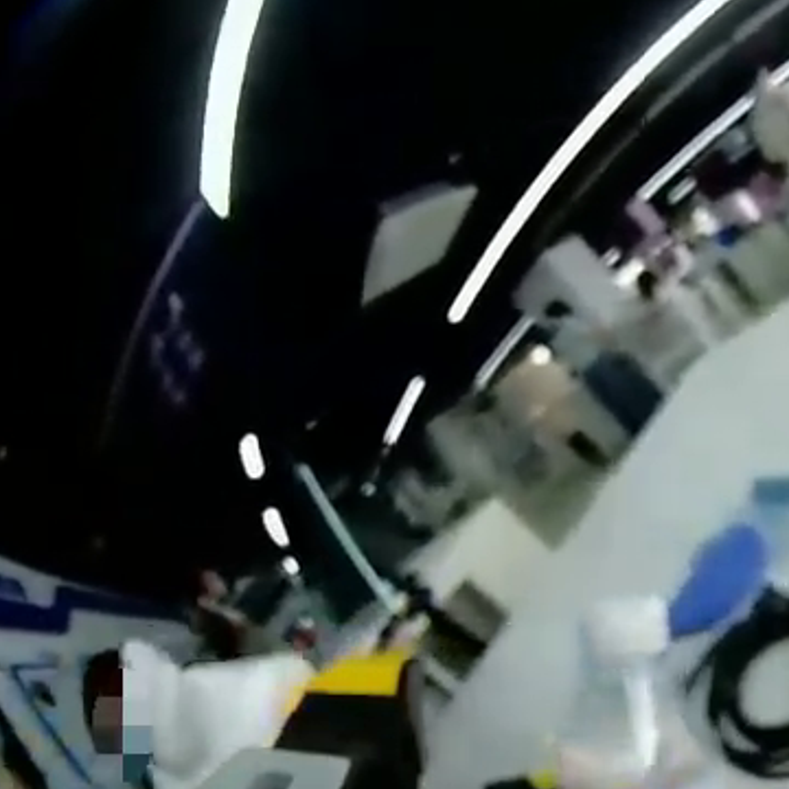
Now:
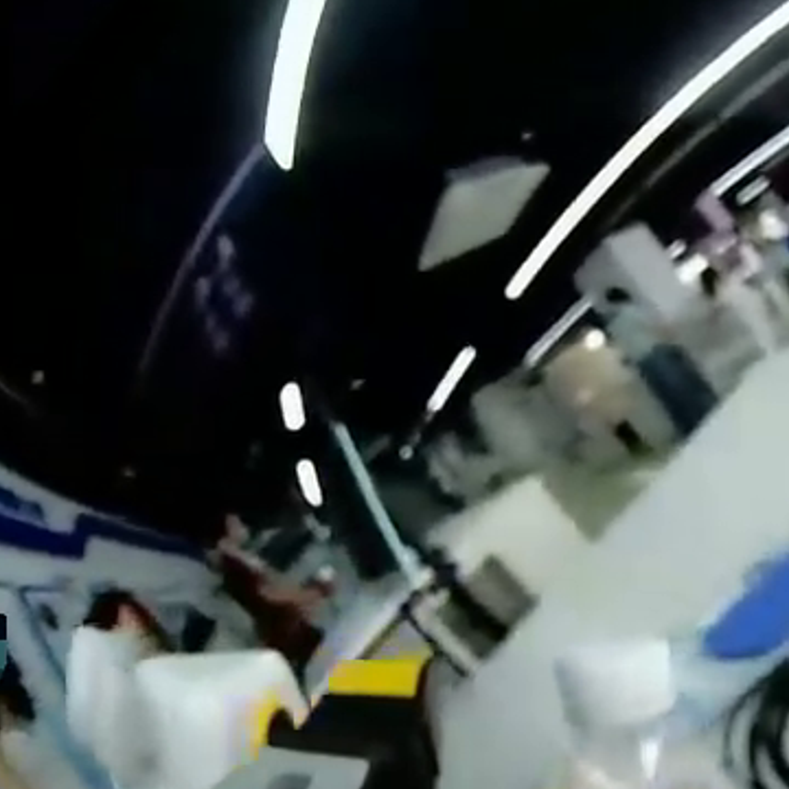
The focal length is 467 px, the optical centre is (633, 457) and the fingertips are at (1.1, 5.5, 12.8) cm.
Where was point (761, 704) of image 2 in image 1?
[715, 673]
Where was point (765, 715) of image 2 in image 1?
[721, 683]
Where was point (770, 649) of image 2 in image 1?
[719, 620]
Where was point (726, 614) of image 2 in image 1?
[678, 595]
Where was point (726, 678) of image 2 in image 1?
[682, 653]
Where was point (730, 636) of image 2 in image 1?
[683, 614]
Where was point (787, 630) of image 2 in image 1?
[733, 599]
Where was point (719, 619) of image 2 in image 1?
[673, 599]
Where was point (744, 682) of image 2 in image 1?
[698, 654]
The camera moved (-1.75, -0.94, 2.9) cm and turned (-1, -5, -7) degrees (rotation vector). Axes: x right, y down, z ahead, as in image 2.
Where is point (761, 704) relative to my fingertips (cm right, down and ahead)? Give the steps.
In image 1: (715, 673)
Lens distortion: too large to triangulate
Depth: about 24.9 cm
Right of the camera: about 7.8 cm
Down from the camera: about 15.1 cm
From the fingertips = (right, down, depth) - fingertips = (7.8, 15.1, 24.9) - (1.1, 5.5, 12.8) = (6.7, 9.6, 12.1) cm
Between the fingers? no
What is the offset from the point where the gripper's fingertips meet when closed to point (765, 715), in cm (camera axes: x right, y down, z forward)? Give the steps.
In image 1: (721, 683)
Lens distortion: too large to triangulate
Depth: about 23.9 cm
Right of the camera: about 7.9 cm
Down from the camera: about 15.4 cm
From the fingertips = (right, down, depth) - fingertips = (7.9, 15.4, 23.9) - (1.1, 5.5, 12.8) = (6.8, 9.9, 11.1) cm
Between the fingers? no
